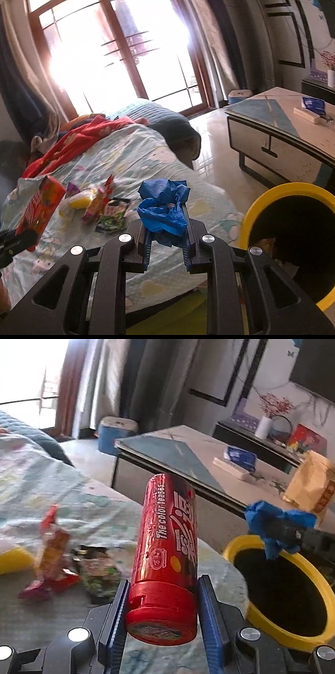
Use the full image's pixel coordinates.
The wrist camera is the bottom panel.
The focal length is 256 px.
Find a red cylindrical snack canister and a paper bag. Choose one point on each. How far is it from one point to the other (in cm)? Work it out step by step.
Red cylindrical snack canister: at (168, 562), depth ~ 11.4 cm
Paper bag: at (313, 487), depth ~ 85.6 cm
Gap across the image ~ 60.9 cm
Depth gap = 85.6 - 11.4 = 74.2 cm
Total distance = sqrt(gap across the image**2 + depth gap**2) = sqrt(60.9**2 + 74.2**2) = 96.0 cm
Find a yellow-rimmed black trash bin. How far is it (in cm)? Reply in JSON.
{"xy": [286, 590], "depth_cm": 53.6}
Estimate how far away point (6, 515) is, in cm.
30.0
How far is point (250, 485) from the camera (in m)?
1.009
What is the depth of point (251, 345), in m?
1.861
